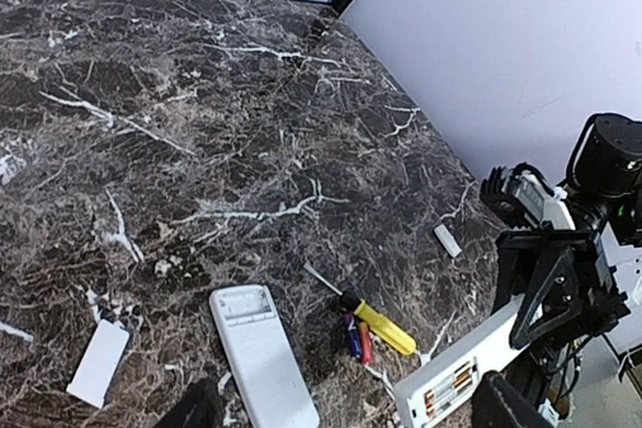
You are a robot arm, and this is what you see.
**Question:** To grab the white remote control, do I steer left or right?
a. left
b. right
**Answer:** b

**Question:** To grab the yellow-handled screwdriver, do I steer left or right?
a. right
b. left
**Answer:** a

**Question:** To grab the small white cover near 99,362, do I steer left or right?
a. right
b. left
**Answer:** b

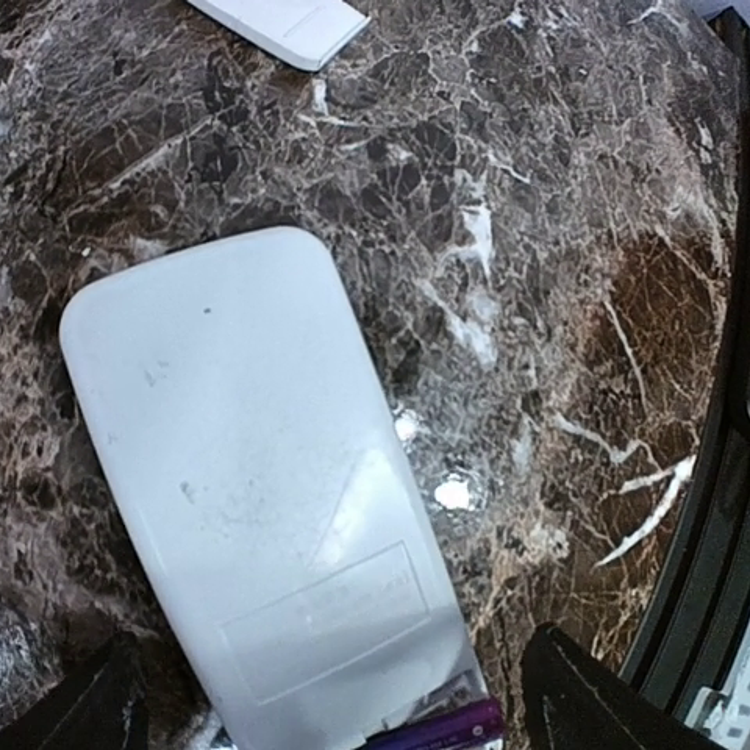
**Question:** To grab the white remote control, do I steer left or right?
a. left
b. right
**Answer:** a

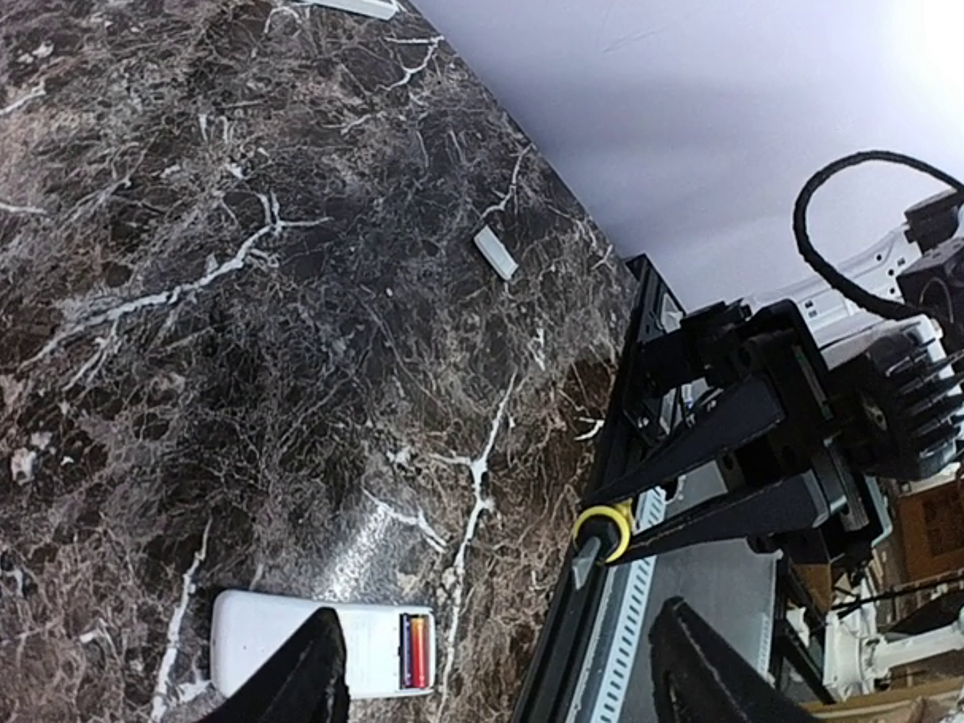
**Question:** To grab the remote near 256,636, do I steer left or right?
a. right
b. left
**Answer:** b

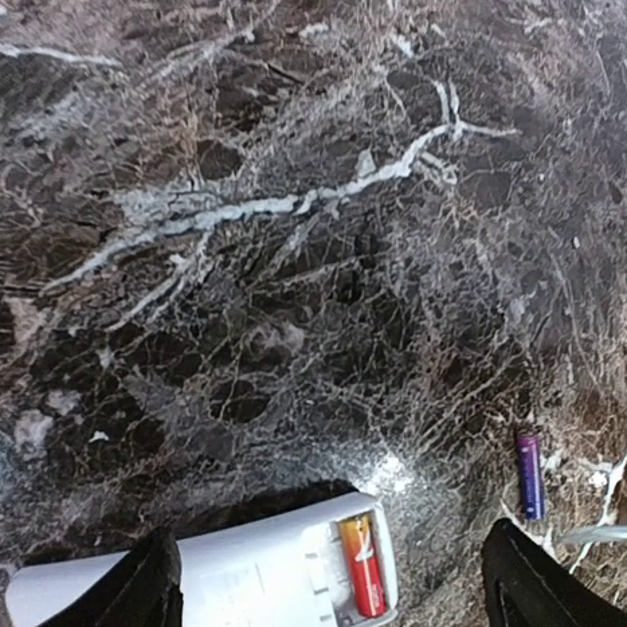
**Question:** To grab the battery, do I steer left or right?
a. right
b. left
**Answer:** a

